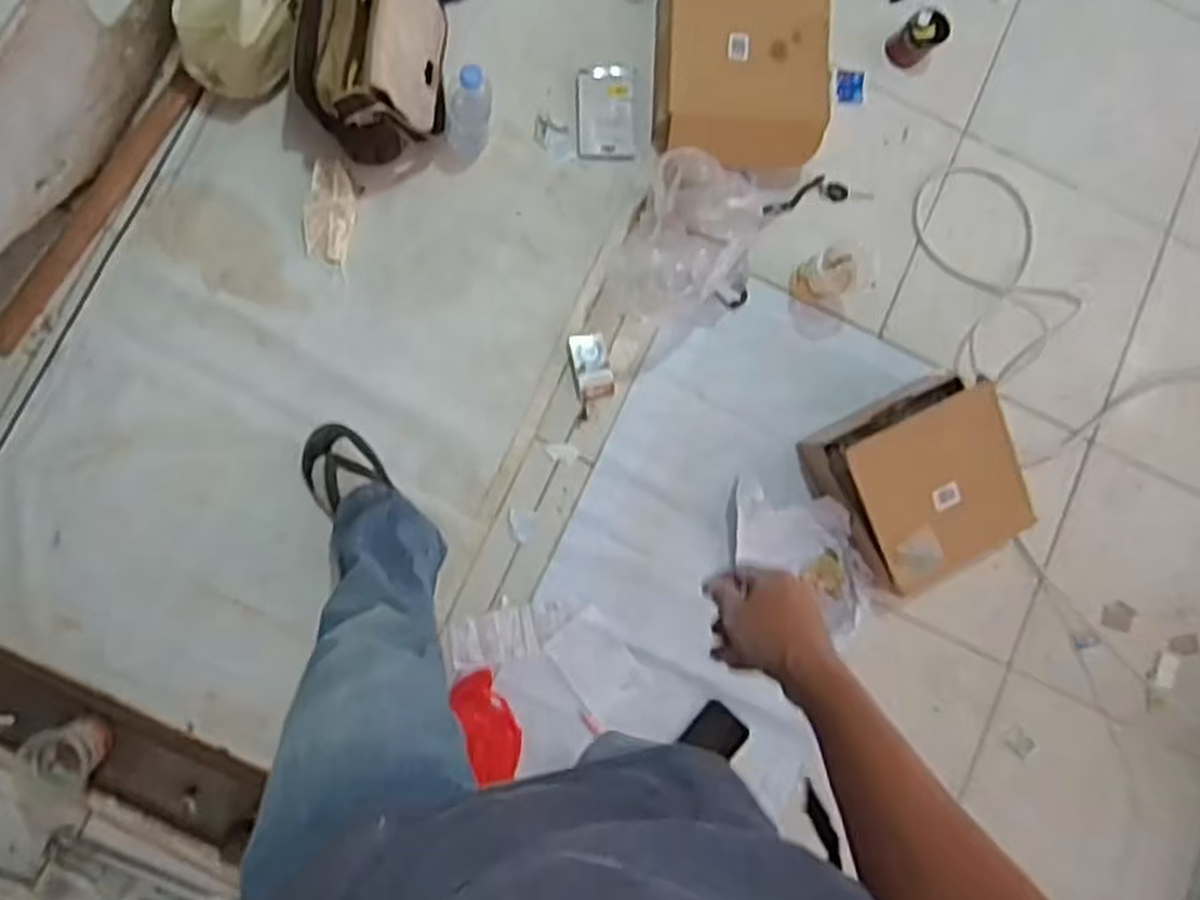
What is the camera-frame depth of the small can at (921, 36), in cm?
144.1
